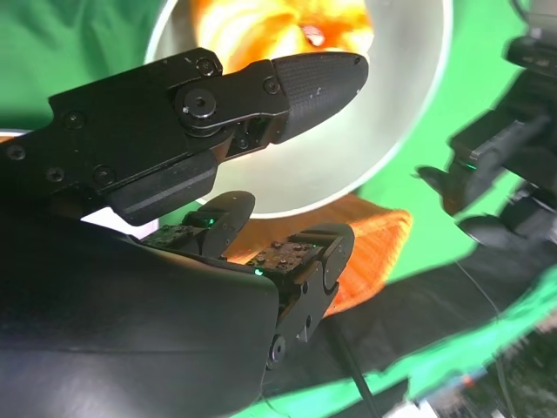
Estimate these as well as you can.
**Question:** Please compare point 539,403 and the bowl seen at 383,131 and say which is nearer to the camera.
**Answer:** the bowl seen at 383,131

**Question:** What is the depth value of point 416,360?
**Answer:** 0.943 m

**Question:** From this vantage point, how far off is point 207,122?
**Answer:** 0.077 m

**Question:** Point 398,53 — depth?
**Answer:** 0.257 m

**Question:** How much is the distance from the bowl seen at 383,131 to point 416,360?
**Answer:** 0.871 m

**Question:** Which has the larger distance to the camera, point 450,37 or point 316,373?
**Answer:** point 316,373

**Question:** So how far away from us is point 385,74 in this picture?
**Answer:** 0.274 m

